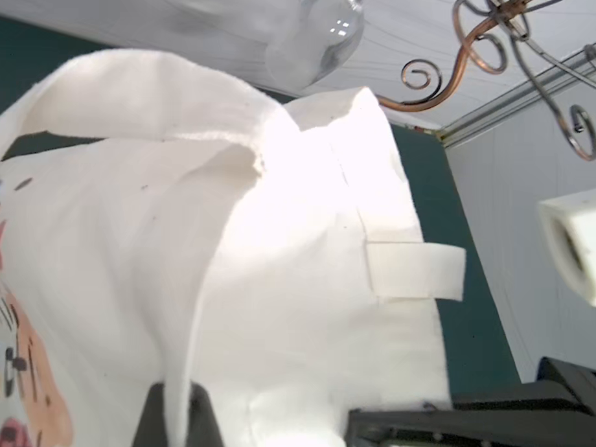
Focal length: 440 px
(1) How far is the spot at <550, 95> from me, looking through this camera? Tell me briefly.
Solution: Somewhere near 85.4 cm.
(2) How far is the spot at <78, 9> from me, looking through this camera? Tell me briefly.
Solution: Somewhere near 45.1 cm.
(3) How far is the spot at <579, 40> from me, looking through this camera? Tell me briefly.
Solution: Somewhere near 77.6 cm.
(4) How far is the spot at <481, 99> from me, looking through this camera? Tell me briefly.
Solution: Somewhere near 88.5 cm.
